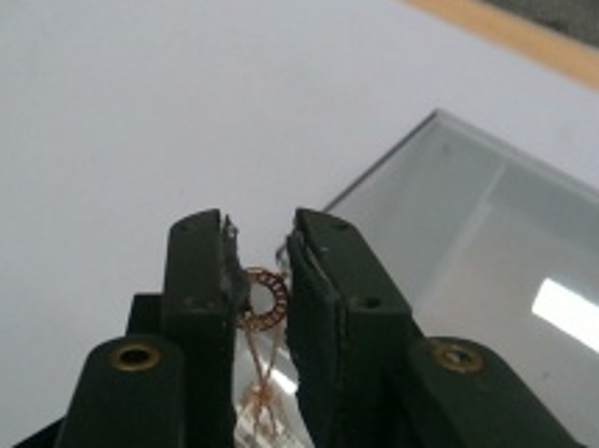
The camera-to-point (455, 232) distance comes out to 10.5 inches.
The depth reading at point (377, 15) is 13.0 inches.
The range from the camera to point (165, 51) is 12.7 inches.
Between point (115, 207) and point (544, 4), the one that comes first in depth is point (115, 207).
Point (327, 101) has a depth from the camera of 11.9 inches.
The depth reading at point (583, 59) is 12.5 inches.
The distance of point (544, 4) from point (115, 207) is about 46.0 inches.
